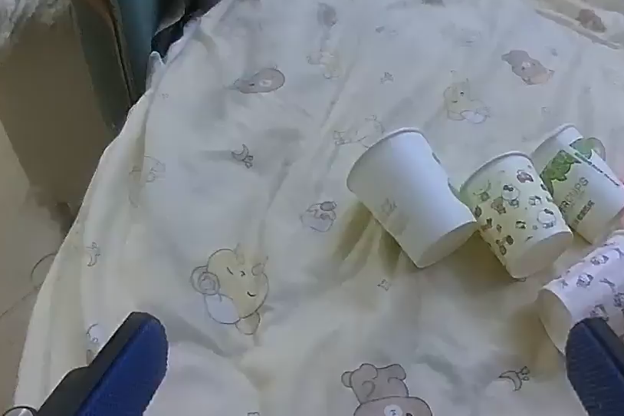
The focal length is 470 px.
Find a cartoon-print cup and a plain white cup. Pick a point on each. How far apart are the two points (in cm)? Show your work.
Cartoon-print cup: pixel (516, 214), depth ~ 31.2 cm
Plain white cup: pixel (412, 199), depth ~ 31.8 cm
Difference across the image ~ 7.2 cm
Depth difference = 31.8 - 31.2 = 0.6 cm
Straight-line distance = sqrt(difference across the image**2 + depth difference**2) = sqrt(7.2**2 + 0.6**2) = 7.2 cm
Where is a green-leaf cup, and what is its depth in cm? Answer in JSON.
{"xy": [581, 183], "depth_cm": 34.2}
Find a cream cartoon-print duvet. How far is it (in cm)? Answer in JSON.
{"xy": [439, 61], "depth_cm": 55.9}
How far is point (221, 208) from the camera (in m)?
0.341
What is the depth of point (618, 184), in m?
0.339
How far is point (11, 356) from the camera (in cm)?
73.9
